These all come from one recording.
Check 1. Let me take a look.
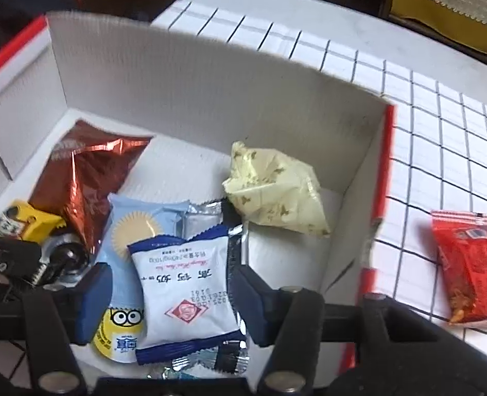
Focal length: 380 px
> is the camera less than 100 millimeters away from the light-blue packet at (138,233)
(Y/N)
N
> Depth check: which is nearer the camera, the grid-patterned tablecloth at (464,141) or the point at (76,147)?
the point at (76,147)
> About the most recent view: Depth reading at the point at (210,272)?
229 millimeters
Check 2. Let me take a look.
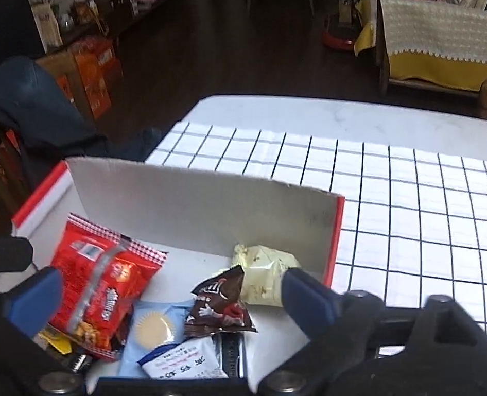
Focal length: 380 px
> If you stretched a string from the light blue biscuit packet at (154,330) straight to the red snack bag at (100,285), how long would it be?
61 millimeters
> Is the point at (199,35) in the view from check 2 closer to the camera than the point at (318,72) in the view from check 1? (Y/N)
N
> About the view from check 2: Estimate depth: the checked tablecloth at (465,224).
406 millimeters
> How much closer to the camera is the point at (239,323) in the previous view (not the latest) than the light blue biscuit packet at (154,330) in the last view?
92 millimeters
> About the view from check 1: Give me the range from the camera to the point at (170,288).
220 millimeters
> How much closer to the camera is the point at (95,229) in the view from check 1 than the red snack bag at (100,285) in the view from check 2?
38 millimeters
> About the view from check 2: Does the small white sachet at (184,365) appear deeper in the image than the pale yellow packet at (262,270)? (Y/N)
N
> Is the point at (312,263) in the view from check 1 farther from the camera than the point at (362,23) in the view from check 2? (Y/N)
N
